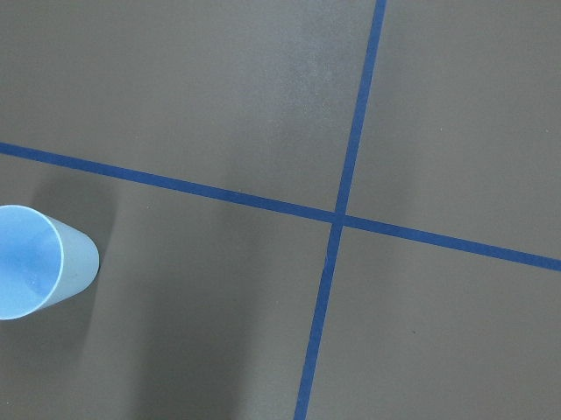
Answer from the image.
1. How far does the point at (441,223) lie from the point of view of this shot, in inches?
That's 14.7 in.
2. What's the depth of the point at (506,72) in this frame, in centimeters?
Close to 39.5 cm.
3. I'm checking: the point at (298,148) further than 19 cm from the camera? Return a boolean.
True
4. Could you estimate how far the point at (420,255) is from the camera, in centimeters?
The depth is 36.8 cm.
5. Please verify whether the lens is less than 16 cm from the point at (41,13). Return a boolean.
False
